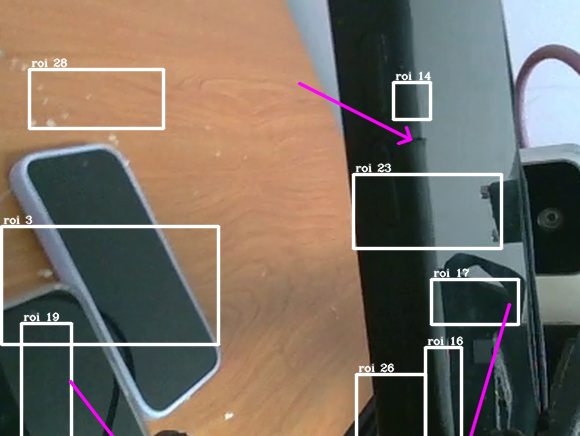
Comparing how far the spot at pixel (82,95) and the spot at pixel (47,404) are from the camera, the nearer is the spot at pixel (47,404).
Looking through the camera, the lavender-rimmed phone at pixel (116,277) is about 0.311 meters away.
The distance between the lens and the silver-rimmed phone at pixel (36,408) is 0.245 meters.
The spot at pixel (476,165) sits 0.100 meters from the camera.
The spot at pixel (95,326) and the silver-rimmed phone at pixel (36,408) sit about 0.052 meters from each other.
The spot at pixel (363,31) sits 0.074 meters from the camera.
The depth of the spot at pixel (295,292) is 0.496 meters.
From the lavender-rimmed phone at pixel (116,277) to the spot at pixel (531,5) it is 0.603 meters.
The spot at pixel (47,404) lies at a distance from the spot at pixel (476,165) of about 0.223 meters.
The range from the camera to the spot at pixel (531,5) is 0.680 meters.
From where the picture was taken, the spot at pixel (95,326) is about 0.287 meters away.
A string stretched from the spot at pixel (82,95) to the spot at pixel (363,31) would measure 0.323 meters.
